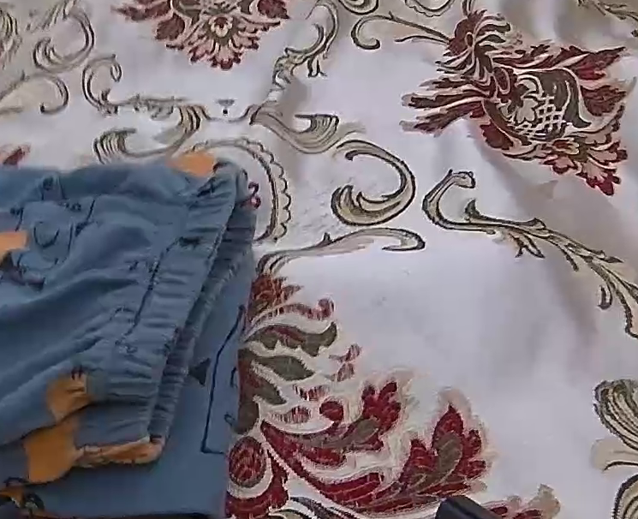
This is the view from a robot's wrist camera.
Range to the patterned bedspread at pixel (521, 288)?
Roughly 23.3 centimetres.
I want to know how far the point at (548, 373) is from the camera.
Looks like 21.2 centimetres.
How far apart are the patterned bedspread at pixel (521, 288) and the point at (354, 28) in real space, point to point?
29.5 centimetres
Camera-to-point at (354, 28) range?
Close to 46.0 centimetres.
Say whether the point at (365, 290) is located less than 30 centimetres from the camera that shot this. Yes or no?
Yes
